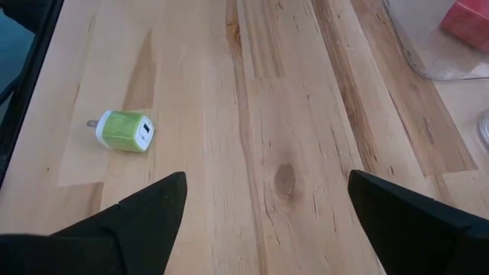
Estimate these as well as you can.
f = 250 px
(1) In this picture, the green charger is left of the gripper or right? Use a full sentence.
Solution: Relative to my fingers, the green charger is on my left.
(2) how far in front of the tool tip is the green charger, along the approach
I need it in meters. Use a full sentence.
Solution: Measured along the approach axis, the fingertips are short of the green charger by 0.095 m.
